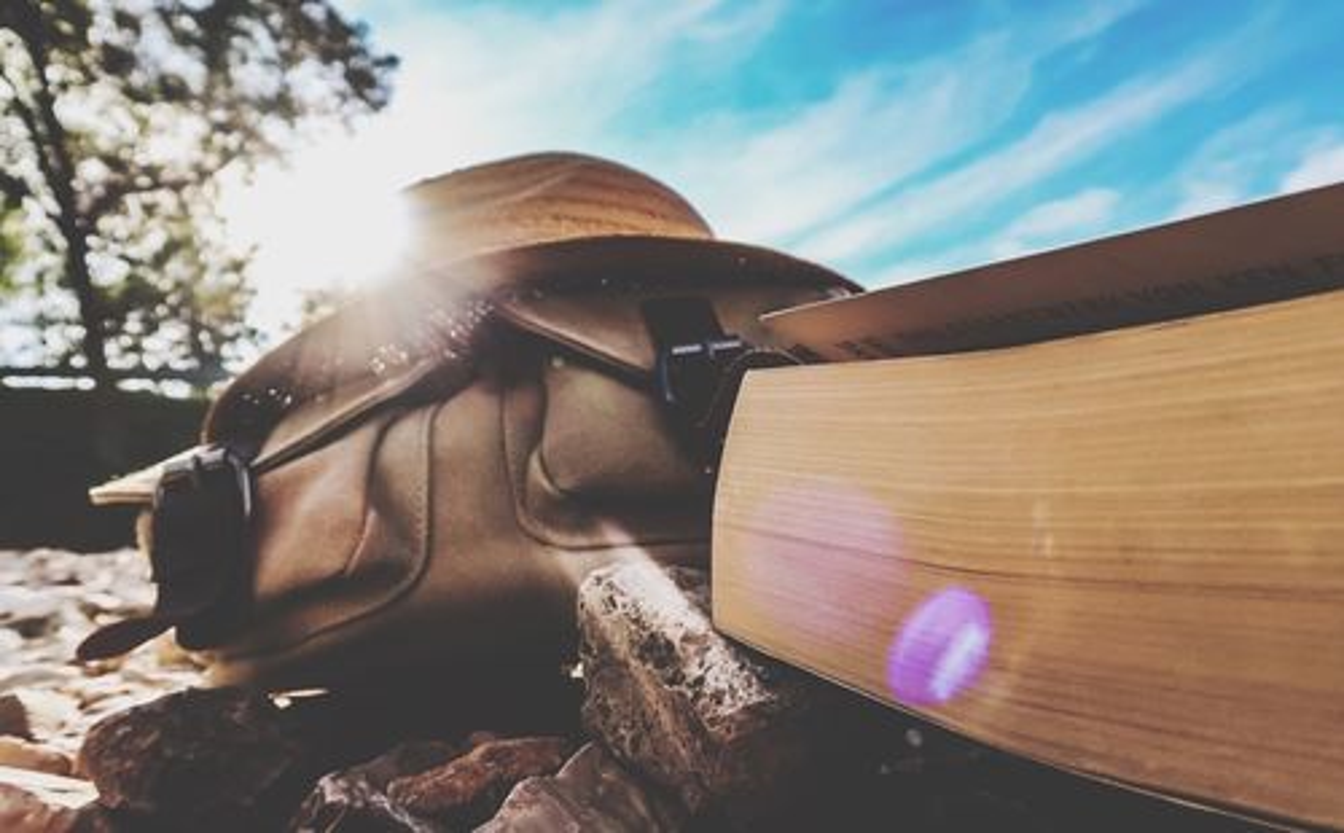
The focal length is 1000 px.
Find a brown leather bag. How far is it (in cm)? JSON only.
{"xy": [463, 433], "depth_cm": 43.4}
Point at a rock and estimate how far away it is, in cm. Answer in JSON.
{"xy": [689, 694], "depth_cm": 28.2}
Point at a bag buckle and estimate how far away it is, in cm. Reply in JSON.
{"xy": [192, 554], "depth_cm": 42.1}
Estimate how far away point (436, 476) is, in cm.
42.5
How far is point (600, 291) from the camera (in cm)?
46.5
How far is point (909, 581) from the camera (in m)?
0.22
